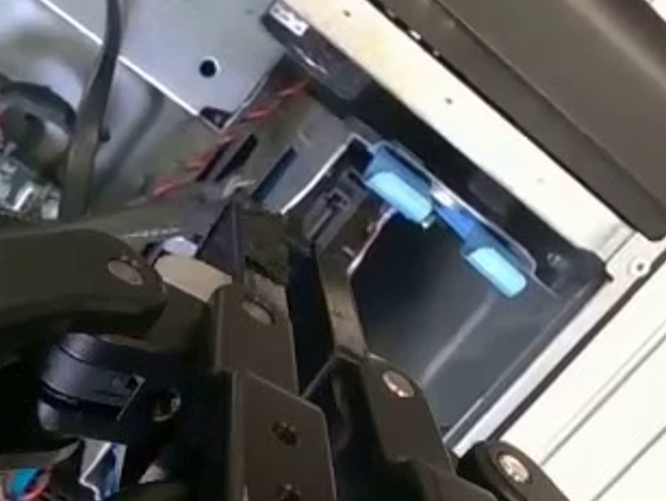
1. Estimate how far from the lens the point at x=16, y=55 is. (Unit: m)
I'd say 0.311 meters.
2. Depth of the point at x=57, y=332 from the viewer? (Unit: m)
Its depth is about 0.097 meters.
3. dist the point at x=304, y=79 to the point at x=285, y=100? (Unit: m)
That's roughly 0.009 meters.
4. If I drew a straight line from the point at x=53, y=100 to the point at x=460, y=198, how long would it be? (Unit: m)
I get 0.170 meters.
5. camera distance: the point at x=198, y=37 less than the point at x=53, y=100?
Yes.
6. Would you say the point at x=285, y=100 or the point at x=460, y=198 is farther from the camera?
That would be the point at x=285, y=100.
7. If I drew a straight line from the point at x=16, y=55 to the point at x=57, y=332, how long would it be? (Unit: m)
~0.244 meters
